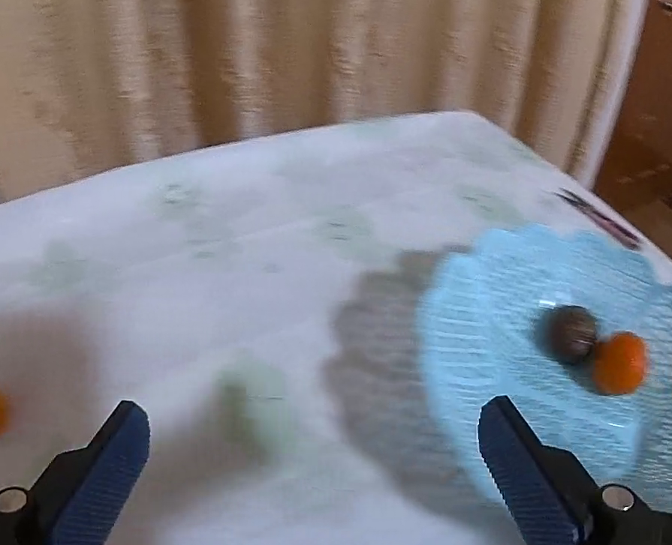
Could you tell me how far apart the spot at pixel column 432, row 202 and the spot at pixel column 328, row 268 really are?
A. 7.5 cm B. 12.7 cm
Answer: B. 12.7 cm
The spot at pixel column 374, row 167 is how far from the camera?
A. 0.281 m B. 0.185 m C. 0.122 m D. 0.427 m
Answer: D. 0.427 m
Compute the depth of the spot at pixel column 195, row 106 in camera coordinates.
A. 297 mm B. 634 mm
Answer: B. 634 mm
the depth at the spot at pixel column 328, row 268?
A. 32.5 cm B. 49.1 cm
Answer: A. 32.5 cm
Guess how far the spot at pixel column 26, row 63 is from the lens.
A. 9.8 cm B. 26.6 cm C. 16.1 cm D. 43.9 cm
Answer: D. 43.9 cm
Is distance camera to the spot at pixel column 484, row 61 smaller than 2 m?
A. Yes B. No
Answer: A. Yes
